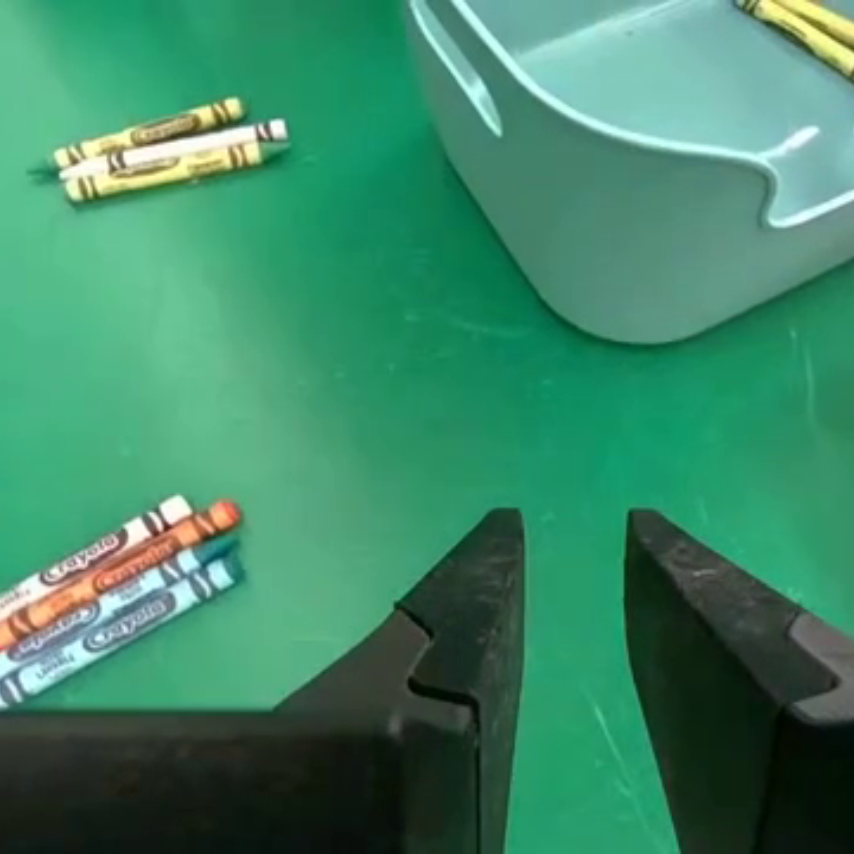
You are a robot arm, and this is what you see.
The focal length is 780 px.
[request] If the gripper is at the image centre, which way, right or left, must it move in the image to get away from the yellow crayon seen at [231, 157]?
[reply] Right
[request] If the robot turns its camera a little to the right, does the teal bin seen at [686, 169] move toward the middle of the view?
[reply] Yes
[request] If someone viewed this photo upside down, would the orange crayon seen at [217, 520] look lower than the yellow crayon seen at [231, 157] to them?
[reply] No
